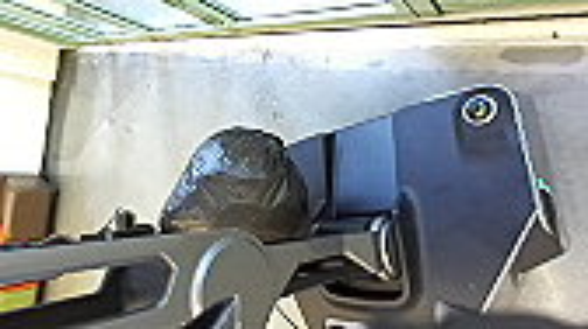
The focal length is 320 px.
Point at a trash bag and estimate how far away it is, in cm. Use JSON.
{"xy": [236, 180], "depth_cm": 56.0}
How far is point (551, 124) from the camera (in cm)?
69.9
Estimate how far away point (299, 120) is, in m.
1.200
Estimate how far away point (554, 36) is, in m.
0.713
